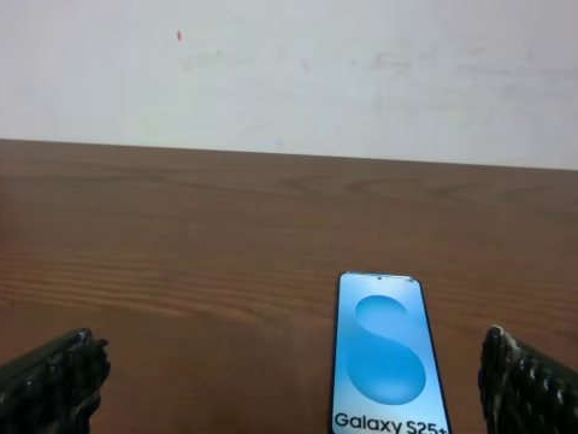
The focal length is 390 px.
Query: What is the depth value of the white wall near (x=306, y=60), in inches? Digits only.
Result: 21
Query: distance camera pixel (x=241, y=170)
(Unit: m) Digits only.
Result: 0.56
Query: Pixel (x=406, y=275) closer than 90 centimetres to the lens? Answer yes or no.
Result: yes
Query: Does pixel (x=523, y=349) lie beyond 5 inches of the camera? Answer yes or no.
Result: no
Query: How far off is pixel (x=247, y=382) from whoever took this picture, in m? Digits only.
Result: 0.27
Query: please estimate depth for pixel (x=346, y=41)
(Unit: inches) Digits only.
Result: 21
